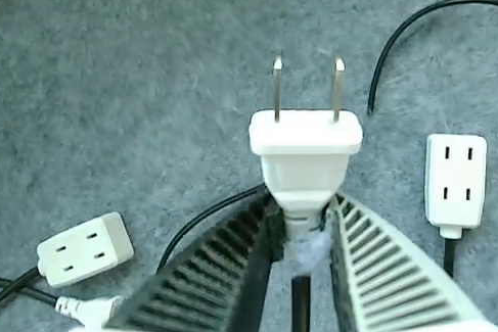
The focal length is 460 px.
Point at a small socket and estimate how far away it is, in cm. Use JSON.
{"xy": [456, 181], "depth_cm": 24.8}
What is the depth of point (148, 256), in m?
0.28
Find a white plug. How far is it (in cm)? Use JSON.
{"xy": [306, 142], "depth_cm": 10.0}
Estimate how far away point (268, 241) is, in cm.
11.4
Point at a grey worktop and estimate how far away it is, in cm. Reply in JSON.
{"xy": [141, 14], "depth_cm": 28.9}
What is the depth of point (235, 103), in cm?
28.1
